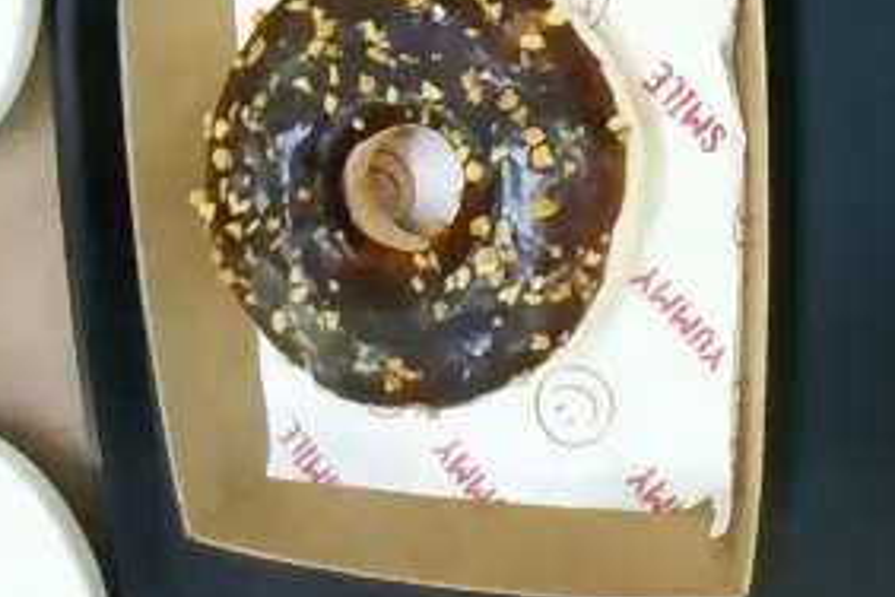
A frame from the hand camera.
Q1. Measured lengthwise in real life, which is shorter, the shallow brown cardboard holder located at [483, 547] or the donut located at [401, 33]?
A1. the donut

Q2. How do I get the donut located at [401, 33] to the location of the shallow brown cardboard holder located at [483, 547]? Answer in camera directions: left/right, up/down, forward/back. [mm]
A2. 12 mm right, 108 mm down, 37 mm forward

